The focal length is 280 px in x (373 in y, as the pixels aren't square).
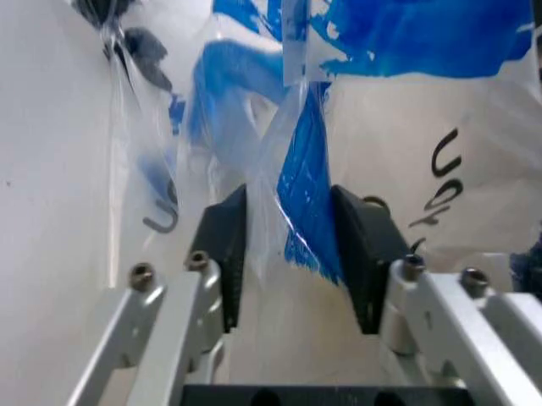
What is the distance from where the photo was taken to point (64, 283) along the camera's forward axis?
0.25m

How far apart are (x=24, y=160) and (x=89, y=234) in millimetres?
65

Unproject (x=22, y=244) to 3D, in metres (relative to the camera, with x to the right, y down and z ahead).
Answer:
(-0.199, 0.024, 0.221)

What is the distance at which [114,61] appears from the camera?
21.6 cm

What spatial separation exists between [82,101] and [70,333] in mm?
167

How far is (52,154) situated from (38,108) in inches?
1.05

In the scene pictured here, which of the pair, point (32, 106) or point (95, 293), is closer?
point (32, 106)

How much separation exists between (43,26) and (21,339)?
19.9 cm

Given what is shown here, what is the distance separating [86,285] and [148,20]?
188 mm

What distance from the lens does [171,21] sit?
8.74 inches

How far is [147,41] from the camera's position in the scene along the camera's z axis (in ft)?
0.71

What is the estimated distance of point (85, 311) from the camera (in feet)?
0.86

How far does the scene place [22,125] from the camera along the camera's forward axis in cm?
20.0

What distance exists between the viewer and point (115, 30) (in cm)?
20.3

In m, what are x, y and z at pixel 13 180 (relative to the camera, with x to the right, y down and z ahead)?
(-0.193, -0.014, 0.207)

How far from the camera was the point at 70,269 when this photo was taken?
9.68 inches

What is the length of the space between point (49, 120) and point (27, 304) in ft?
0.40

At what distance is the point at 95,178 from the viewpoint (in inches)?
9.29

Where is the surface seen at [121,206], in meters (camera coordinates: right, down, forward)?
(-0.136, 0.002, 0.255)

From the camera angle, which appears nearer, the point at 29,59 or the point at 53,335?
the point at 29,59
